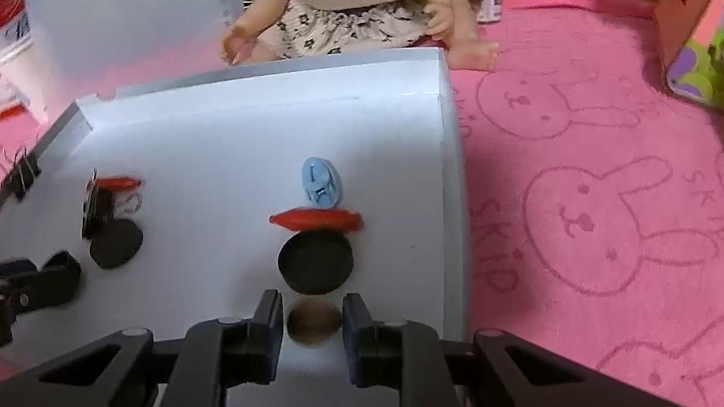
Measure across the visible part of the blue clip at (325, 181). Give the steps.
True span ≈ 2.0 cm
Endpoints: (302, 186), (341, 179)
Span in the image = √((341 − 302)² + (186 − 179)²) = 40 px
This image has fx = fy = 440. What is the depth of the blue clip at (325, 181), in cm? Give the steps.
Distance from the camera = focal length × true span ÷ span in the image = 440 × 2.0 ÷ 40 = 22.0 cm
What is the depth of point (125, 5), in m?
0.354
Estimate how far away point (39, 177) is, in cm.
29.8
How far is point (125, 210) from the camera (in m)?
0.257
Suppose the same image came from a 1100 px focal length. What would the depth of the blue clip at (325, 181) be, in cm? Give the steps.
Distance from the camera = focal length × true span ÷ span in the image = 1100 × 2.0 ÷ 40 = 55.0 cm
